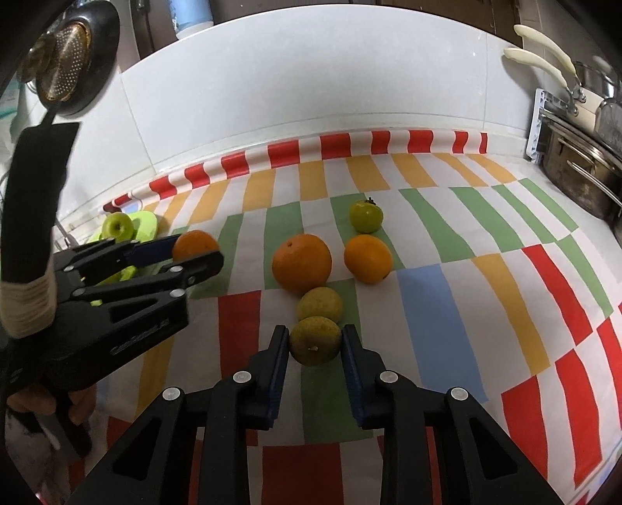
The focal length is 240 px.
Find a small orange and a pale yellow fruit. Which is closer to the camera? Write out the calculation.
Small orange: pixel (368, 258), depth ≈ 15.6 cm
Pale yellow fruit: pixel (316, 337), depth ≈ 10.9 cm
Depths: 10.9 < 15.6
Answer: pale yellow fruit
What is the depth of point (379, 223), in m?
0.197
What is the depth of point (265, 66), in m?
0.235
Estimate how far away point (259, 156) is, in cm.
31.3
